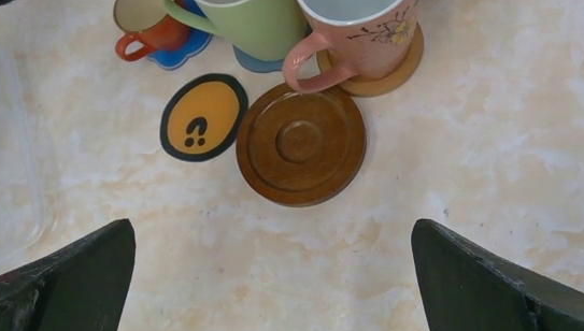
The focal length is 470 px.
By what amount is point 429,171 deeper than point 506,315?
around 26.8 centimetres

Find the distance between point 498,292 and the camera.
around 9.2 centimetres

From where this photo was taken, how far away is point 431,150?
around 36.2 centimetres

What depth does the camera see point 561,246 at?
around 31.7 centimetres

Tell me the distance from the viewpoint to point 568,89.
around 34.7 centimetres

